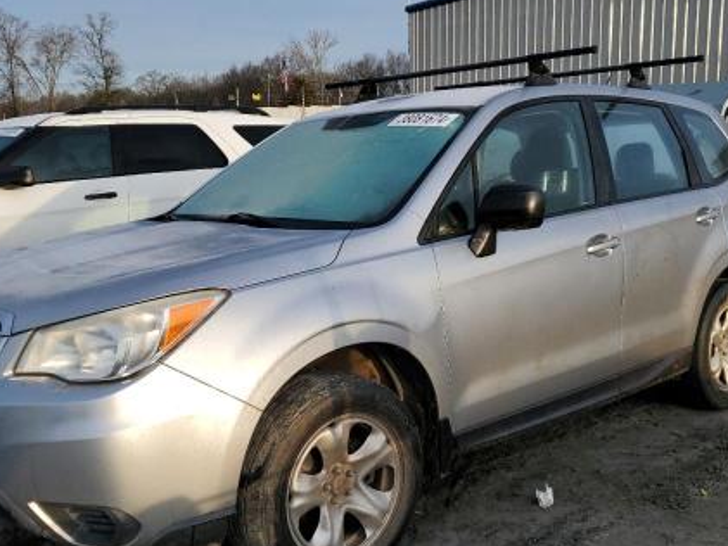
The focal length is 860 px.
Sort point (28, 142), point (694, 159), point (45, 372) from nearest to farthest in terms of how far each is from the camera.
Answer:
point (45, 372)
point (694, 159)
point (28, 142)

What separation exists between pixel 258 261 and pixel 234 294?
0.65 feet

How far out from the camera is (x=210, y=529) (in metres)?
2.61

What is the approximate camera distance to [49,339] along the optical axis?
262cm

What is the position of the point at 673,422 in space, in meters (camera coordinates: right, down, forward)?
(1.69, 0.82, 4.67)

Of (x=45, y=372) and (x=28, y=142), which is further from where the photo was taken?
(x=28, y=142)

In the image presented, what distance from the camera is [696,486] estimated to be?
383 centimetres

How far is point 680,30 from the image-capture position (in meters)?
18.0

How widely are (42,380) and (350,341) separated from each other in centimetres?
100

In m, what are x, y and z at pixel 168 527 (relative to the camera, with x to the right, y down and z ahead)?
(-0.59, 0.77, 2.55)

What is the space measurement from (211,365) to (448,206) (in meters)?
1.26

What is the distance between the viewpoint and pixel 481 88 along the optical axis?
405cm

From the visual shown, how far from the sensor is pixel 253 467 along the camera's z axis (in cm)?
267

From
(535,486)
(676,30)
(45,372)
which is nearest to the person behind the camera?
(45,372)

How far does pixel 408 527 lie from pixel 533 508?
59 centimetres

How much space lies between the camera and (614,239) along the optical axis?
155 inches

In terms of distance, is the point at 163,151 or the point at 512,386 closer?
the point at 512,386

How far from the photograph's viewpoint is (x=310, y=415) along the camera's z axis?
2.75 meters

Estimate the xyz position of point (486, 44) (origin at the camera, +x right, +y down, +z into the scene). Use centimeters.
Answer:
(313, -583, 2215)

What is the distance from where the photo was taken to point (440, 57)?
77.4ft

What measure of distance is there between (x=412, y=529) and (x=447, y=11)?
21477 millimetres

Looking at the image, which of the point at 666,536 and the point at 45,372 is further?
the point at 666,536

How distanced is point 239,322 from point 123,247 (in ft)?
2.76
